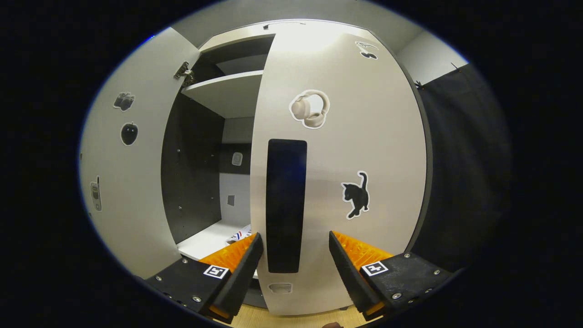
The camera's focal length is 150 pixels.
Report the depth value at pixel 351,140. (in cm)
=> Roughly 14 centimeters
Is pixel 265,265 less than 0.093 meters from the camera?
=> No
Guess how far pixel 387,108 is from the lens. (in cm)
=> Roughly 13 centimeters
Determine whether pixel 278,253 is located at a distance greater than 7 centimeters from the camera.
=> Yes
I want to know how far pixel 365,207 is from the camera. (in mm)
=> Roughly 137 millimeters
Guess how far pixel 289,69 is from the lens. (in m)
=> Roughly 0.13 meters
